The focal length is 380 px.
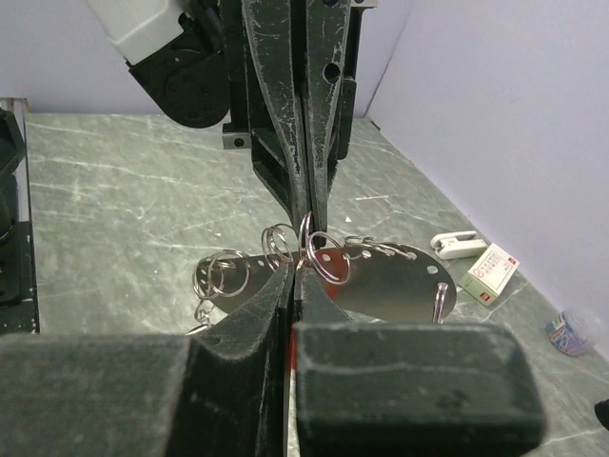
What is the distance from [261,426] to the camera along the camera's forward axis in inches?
2.54

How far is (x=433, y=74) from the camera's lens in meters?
0.797

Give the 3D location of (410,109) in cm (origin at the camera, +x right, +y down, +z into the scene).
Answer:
(22.8, -26.9, 86.0)

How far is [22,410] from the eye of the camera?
30 mm

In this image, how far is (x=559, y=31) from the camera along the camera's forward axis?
587 mm

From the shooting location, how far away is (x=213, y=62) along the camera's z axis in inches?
9.87

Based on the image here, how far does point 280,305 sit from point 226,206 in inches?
19.13

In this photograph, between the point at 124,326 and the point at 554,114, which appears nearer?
the point at 124,326

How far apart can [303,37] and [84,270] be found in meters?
0.379

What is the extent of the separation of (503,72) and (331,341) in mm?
780

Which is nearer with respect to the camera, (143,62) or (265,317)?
(265,317)

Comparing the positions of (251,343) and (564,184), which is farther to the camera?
(564,184)

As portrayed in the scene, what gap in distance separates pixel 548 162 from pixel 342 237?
37.9 centimetres

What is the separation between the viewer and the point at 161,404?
1.19 inches

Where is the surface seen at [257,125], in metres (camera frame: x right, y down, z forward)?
(-0.031, -0.057, 0.211)

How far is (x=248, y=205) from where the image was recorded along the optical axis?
584 mm

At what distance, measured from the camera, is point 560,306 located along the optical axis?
0.636 meters

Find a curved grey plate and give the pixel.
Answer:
(400, 281)
